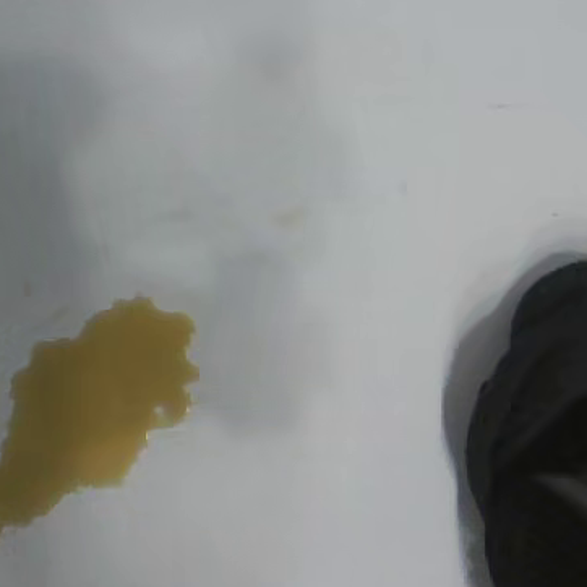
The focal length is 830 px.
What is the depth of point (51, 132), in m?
0.314
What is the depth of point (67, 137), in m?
0.313
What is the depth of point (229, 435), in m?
0.292
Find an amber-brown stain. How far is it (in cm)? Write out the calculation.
Location: (93, 389)
Opposite edges: (35, 347), (108, 485)
Size in pixels = √((108 − 35)² + (485 − 347)²) = 156 px
True size ≈ 5.8 cm
Depth = focal length × true size / size in pixels = 830 × 5.8 / 156 = 30.9 cm
